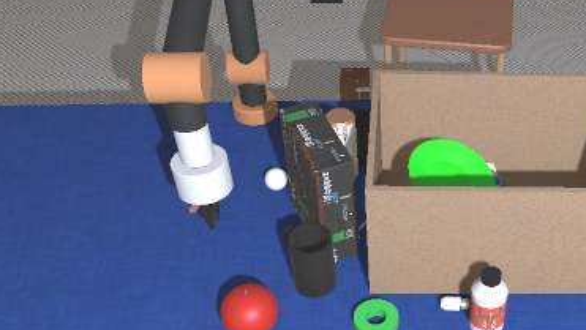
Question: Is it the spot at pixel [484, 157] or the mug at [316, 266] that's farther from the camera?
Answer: The spot at pixel [484, 157] is further away.

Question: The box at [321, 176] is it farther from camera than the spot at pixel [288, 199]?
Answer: no

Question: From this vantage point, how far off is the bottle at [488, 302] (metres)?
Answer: I'd say 1.09m.

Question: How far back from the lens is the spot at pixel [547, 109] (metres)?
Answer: Looks like 1.31m.

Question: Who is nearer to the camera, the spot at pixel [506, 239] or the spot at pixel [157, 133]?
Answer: The spot at pixel [506, 239] is in front.

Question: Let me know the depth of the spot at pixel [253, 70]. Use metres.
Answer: The camera is 1.52m from the spot at pixel [253, 70].

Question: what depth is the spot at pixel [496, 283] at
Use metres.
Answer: I'd say 1.08m.

